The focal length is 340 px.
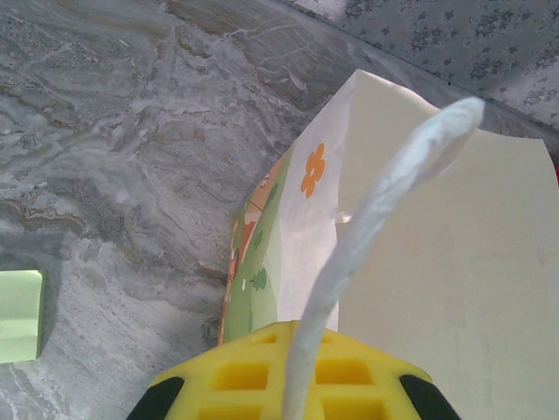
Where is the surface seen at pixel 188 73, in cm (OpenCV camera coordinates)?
(-11.5, -16.5, 41.1)

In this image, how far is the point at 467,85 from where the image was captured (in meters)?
0.57

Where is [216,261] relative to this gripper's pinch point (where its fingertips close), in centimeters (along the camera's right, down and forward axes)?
(-7.4, 2.0, 27.7)

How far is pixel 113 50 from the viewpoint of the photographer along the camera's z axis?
1.273 ft

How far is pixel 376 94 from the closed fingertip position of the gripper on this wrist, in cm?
10.9

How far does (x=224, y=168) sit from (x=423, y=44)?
370mm

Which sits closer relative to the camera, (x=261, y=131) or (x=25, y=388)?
(x=25, y=388)

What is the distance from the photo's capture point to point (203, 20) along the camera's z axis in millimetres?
435

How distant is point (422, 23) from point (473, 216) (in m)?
0.40

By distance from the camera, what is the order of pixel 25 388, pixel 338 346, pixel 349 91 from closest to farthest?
pixel 338 346 < pixel 349 91 < pixel 25 388

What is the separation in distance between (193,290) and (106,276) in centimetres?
8.5

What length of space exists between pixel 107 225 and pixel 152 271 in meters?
0.07

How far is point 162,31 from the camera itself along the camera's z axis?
41.3cm

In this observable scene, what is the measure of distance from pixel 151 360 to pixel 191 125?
0.25 meters

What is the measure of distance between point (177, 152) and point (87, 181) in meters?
0.10

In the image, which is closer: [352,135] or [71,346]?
[352,135]

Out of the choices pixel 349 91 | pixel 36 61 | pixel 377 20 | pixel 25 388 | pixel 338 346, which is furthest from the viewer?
pixel 377 20

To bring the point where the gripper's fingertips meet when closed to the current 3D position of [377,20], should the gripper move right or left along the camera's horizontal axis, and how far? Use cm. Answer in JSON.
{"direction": "right", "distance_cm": 13.7}

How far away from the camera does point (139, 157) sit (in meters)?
0.37

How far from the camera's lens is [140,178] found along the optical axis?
0.36 metres

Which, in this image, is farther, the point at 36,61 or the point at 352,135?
the point at 36,61

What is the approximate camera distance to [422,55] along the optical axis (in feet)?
1.77

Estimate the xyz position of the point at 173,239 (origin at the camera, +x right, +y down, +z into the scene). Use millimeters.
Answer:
(-116, 30, 361)

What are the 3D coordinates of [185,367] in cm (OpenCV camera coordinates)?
(-1.9, 3.1, 6.7)

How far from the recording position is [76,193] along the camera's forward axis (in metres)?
0.34

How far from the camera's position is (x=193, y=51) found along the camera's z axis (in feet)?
1.38

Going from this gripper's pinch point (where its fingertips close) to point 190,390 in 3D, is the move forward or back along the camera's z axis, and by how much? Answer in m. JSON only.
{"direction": "back", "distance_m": 0.034}
